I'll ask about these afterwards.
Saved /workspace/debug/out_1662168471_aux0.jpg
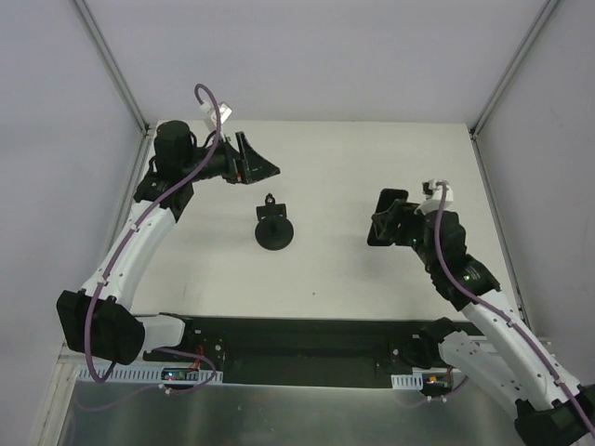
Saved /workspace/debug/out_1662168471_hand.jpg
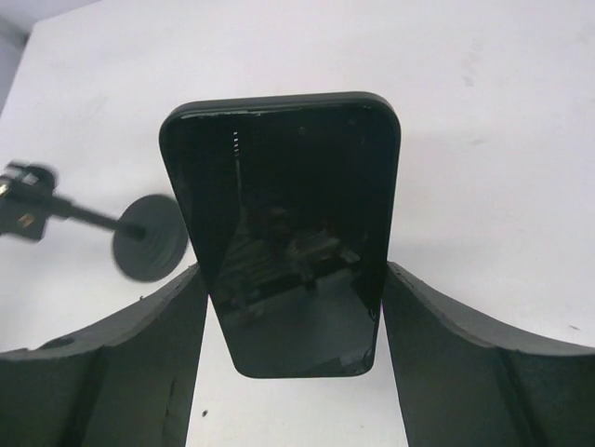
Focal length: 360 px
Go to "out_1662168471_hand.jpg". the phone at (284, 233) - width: 71 millimetres
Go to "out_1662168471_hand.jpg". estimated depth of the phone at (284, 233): 129 millimetres
